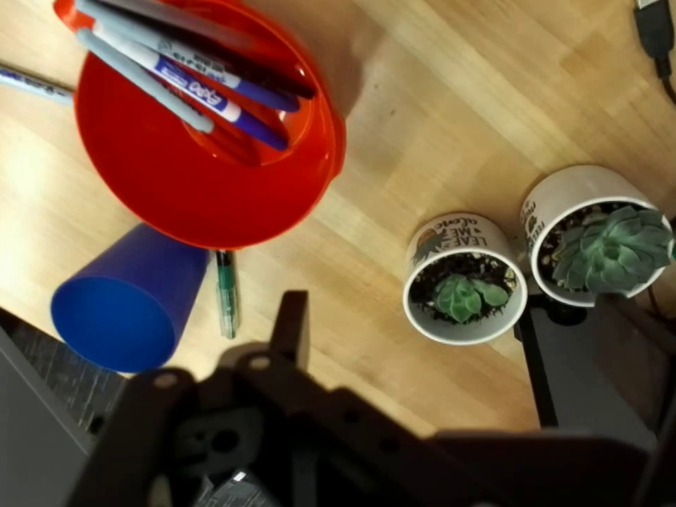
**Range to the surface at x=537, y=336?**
Maybe 0.334 metres.

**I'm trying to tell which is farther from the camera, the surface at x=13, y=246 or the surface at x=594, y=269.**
The surface at x=13, y=246 is the more distant one.

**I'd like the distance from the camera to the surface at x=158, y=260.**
The surface at x=158, y=260 sits about 0.344 metres away.

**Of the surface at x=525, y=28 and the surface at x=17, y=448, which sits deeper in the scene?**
My answer is the surface at x=17, y=448.

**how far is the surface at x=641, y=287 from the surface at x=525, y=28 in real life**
Approximately 0.175 metres.

